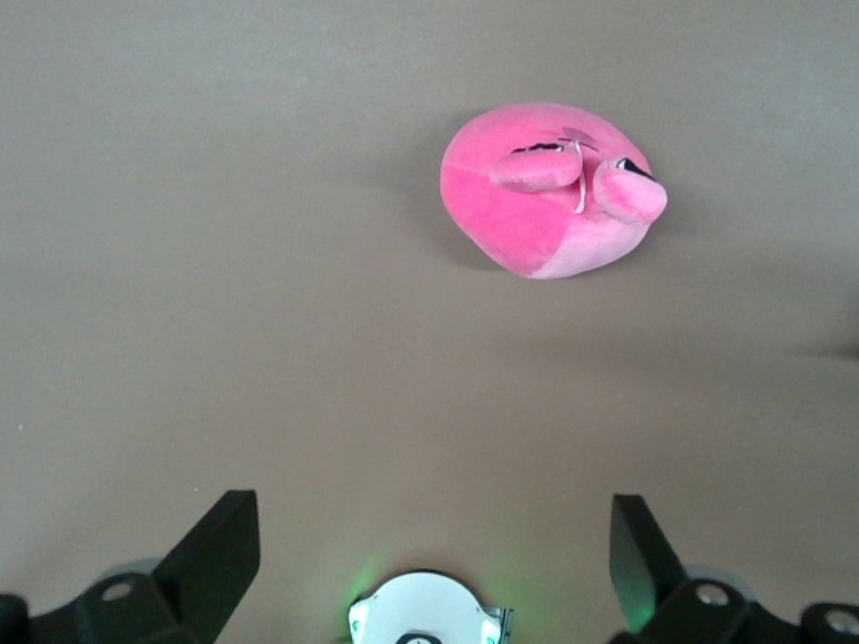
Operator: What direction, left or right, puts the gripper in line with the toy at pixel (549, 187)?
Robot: right
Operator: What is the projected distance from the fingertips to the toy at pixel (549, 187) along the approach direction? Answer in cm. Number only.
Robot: 26.7
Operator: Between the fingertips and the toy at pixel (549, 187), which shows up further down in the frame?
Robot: the fingertips
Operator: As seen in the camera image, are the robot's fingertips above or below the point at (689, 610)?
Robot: above
